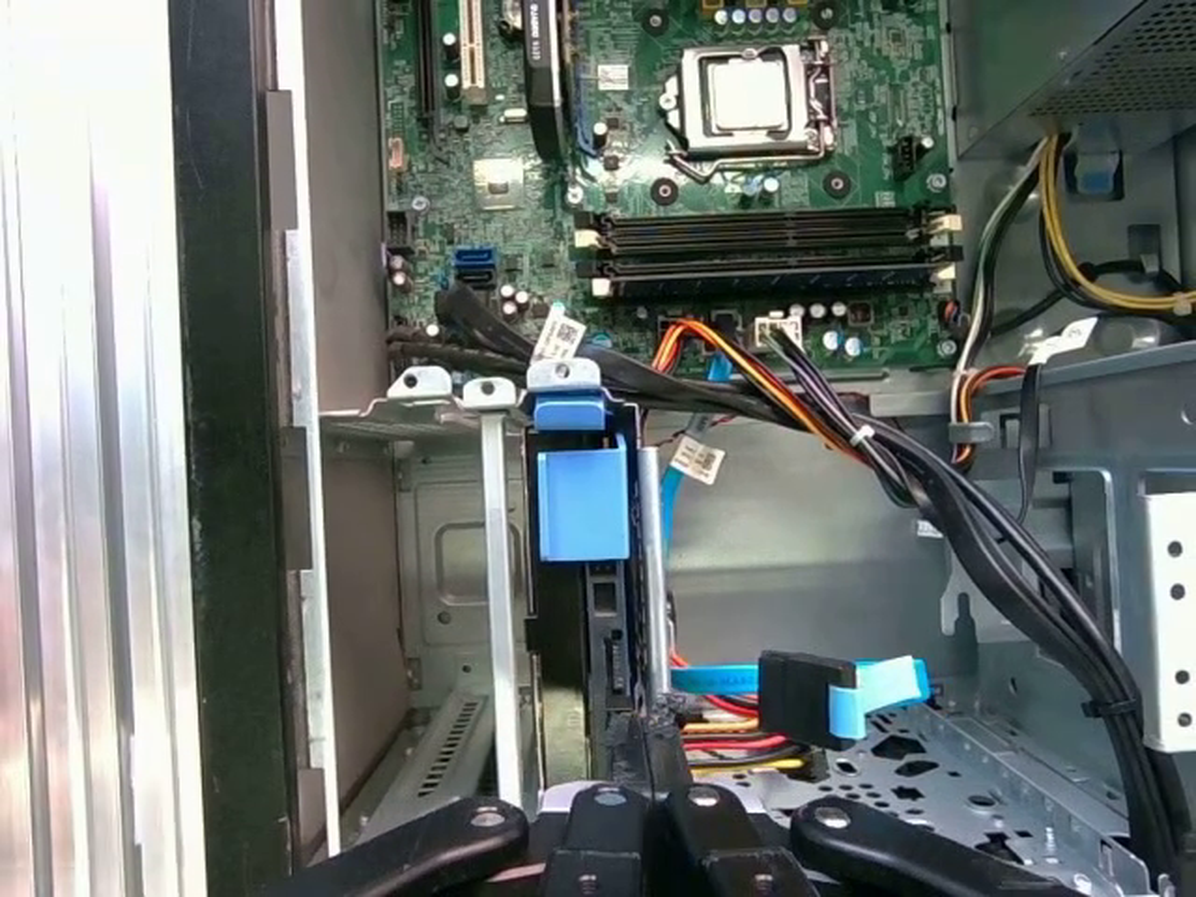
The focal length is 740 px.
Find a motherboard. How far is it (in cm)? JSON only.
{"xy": [638, 163], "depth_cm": 31.8}
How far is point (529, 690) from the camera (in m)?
0.181
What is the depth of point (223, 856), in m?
0.157
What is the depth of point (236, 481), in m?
0.158
